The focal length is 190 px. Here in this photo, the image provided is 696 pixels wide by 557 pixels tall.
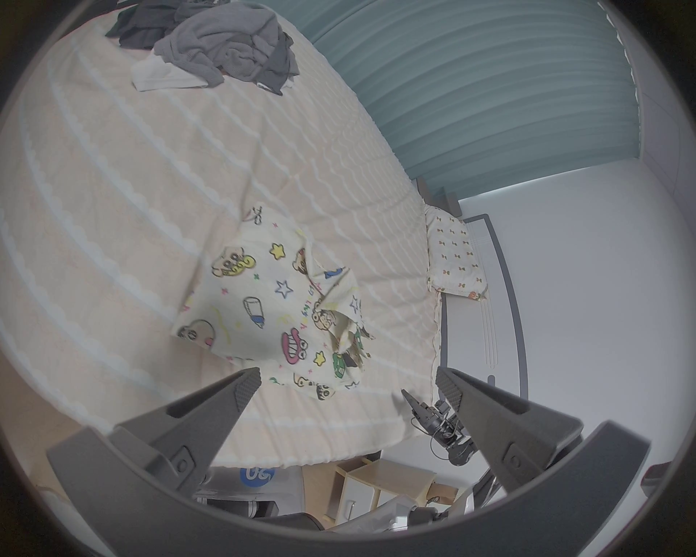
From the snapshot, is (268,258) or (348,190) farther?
(348,190)

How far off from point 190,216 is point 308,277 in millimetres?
184

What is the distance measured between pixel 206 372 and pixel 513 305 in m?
1.28

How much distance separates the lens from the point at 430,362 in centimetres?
77.1

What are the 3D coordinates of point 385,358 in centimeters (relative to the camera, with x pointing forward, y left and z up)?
(47.6, -10.0, -21.2)

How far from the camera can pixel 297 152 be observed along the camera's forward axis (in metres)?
0.35

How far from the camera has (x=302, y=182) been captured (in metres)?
0.35

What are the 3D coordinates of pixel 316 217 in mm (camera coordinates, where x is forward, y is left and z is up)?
(365, 63, 124)

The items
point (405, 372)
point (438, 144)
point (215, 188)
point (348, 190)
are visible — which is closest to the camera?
point (215, 188)

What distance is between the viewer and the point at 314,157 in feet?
1.31

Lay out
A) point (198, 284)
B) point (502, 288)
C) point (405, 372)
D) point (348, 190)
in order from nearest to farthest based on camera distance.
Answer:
point (198, 284), point (348, 190), point (405, 372), point (502, 288)

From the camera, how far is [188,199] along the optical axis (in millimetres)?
185

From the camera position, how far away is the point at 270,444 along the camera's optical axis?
0.664ft

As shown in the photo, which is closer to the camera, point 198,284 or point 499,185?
point 198,284

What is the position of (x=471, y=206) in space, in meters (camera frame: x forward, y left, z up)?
(1.394, -1.082, 0.631)

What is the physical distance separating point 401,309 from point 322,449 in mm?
451

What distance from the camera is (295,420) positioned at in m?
0.24

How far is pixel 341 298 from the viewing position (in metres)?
0.28

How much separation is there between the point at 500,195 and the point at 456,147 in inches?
22.65

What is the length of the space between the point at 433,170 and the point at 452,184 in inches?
9.11

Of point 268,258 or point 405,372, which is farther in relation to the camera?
point 405,372

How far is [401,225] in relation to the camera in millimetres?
771

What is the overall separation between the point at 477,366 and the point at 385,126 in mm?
1651
